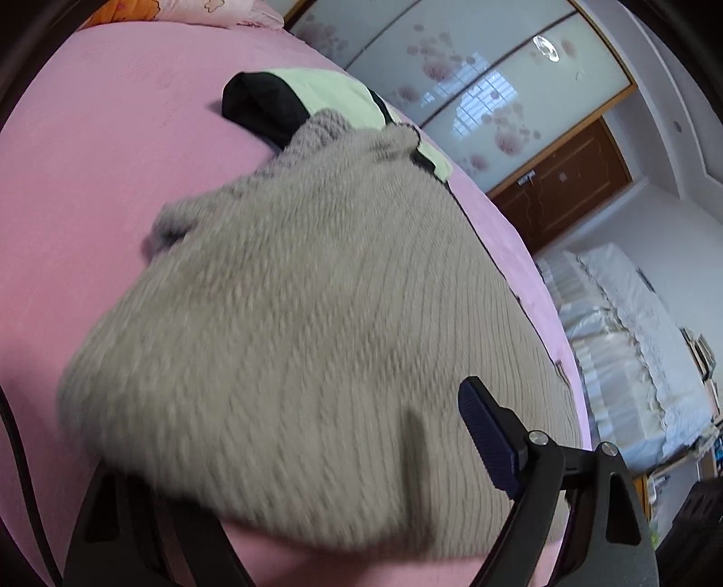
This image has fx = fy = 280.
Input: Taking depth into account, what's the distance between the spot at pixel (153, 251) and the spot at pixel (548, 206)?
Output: about 309.9 centimeters
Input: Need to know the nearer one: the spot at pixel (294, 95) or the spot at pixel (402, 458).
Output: the spot at pixel (402, 458)
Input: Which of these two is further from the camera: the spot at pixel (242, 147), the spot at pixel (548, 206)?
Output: the spot at pixel (548, 206)
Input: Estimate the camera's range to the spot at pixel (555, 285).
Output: about 148.2 centimeters
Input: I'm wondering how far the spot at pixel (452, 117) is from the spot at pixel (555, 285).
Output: about 132.3 centimeters
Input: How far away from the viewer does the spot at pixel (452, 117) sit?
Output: about 151.5 centimeters
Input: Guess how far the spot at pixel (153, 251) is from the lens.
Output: about 9.2 centimeters
